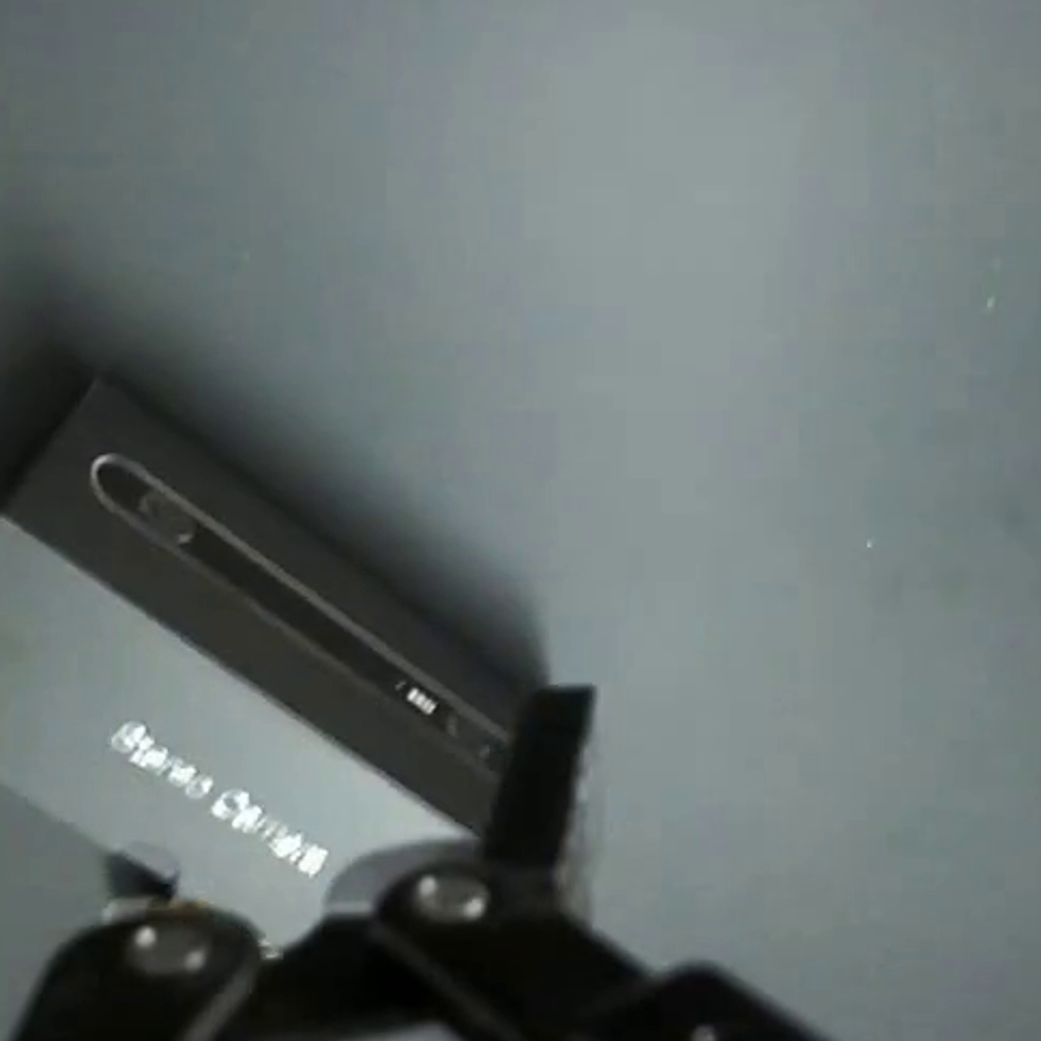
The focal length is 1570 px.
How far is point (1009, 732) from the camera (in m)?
0.616
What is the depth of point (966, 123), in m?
0.494
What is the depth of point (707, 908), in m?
0.646
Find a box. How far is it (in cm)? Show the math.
Position in the image: (149, 705)
Endpoints: (96, 842), (317, 538)
Apparent size = sqrt((317 - 96)^2 + (842 - 538)^2) = 376 px
Actual size: about 11.8 cm
Distance from the camera = focal length * actual size / apparent size = 1570 * 11.8 / 376 = 49.3 cm
